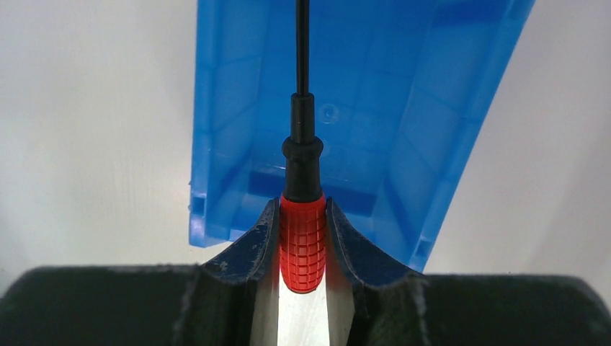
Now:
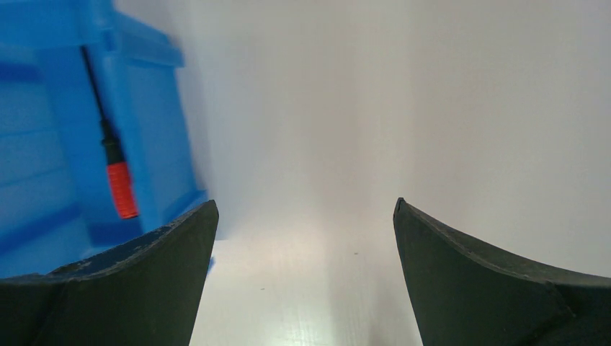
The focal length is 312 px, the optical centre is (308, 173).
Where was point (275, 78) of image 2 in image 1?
[530, 78]
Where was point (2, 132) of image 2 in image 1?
[242, 58]
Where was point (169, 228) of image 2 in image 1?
on the gripper
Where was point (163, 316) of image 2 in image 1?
on the gripper
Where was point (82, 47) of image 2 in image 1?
out of view
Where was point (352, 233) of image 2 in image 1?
[516, 254]
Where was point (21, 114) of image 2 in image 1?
[252, 39]
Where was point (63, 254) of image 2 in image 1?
[235, 203]
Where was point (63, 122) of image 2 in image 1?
[269, 54]
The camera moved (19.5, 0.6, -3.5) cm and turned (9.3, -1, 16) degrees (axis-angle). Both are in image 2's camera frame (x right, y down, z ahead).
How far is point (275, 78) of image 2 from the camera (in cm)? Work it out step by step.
Match in image 1: (530, 78)
Lens distortion: small
Without the rotation = (530, 78) rotated by (-9.3, 1, -16) degrees = (500, 75)
Disparity in x = 500 - 275 = 225 px
Pixels from centre = 500 - 308 = 192 px
Depth = (focal length * move right - pixels from centre * move ahead) / disparity = (312 * 19.5 - 192 * (-3.5)) / 225 = (6084 - (-672)) / 225 = 6756 / 225 = 30.0 cm
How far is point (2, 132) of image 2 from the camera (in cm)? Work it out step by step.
Match in image 1: (242, 58)
Lens distortion: small
Without the rotation = (242, 58) rotated by (-9.3, 1, -16) degrees = (229, 133)
Disparity in x = 229 - 2 = 227 px
Pixels from centre = 229 - 308 = -79 px
Depth = (focal length * move right - pixels from centre * move ahead) / disparity = (312 * 19.5 - (-79) * (-3.5)) / 227 = (6084 - 276.5) / 227 = 5807.5 / 227 = 25.6 cm
